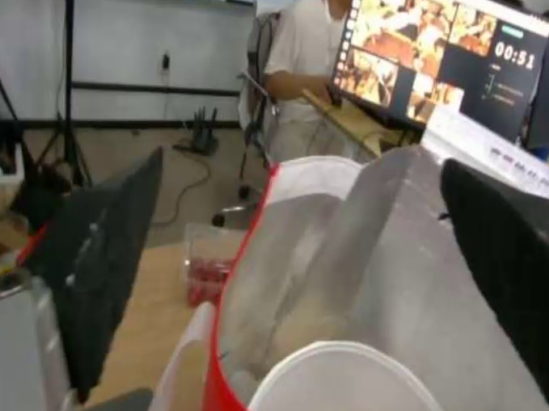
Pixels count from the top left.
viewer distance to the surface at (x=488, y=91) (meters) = 1.25
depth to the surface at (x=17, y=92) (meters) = 2.45
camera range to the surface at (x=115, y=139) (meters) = 2.77
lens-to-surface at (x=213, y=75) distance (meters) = 3.09
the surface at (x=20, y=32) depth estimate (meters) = 2.33
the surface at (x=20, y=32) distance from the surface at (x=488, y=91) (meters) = 2.55
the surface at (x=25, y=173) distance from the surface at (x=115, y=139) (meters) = 0.86
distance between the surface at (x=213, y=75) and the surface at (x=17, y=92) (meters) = 1.35
